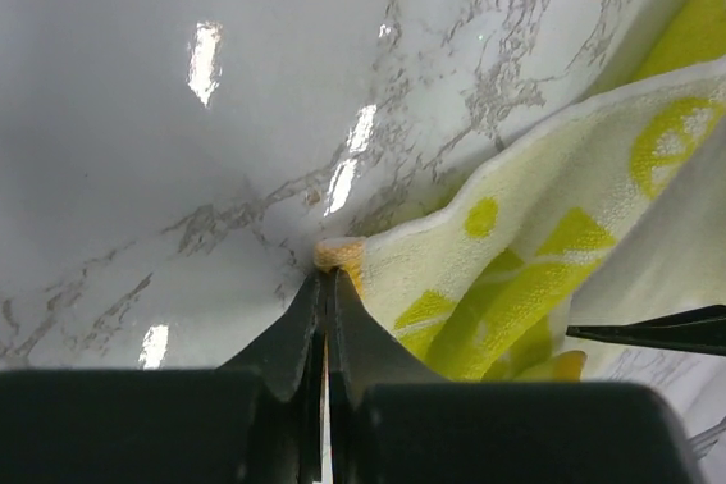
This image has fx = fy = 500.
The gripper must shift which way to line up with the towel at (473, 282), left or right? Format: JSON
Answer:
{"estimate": "right"}
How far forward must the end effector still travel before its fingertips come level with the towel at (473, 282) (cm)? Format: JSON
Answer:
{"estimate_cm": 2.4}
